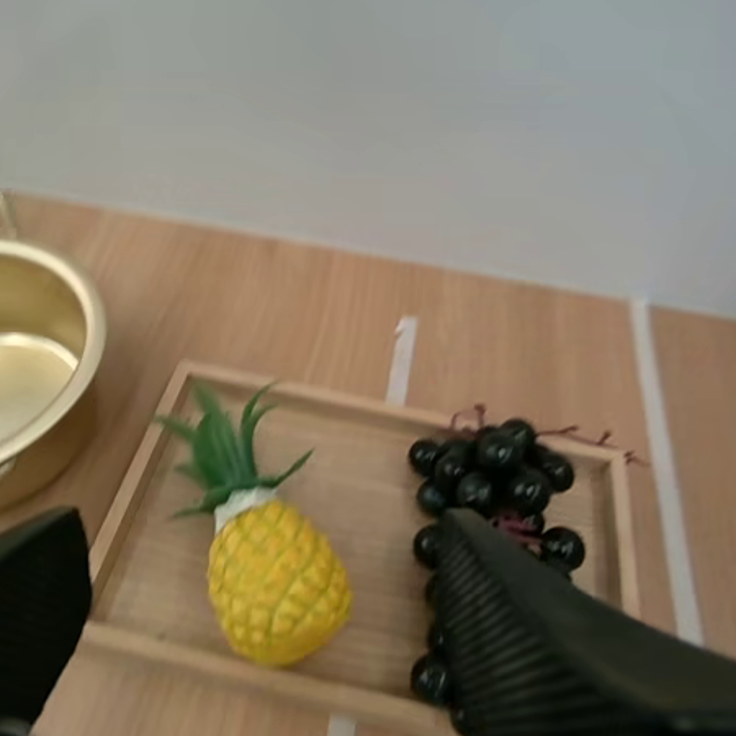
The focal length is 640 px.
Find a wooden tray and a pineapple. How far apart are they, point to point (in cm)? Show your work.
Wooden tray: at (357, 484), depth: about 35.0 cm
Pineapple: at (277, 583), depth: about 25.7 cm
Offset in the image plane: about 4.2 cm
Depth offset = 35.0 - 25.7 = 9.3 cm
Straight-line distance = sqrt(offset in the image plane^2 + depth offset^2) = sqrt(4.2^2 + 9.3^2) = 10.2 cm
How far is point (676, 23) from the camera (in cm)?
31.9
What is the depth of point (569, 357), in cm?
42.7
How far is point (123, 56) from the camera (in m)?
0.393
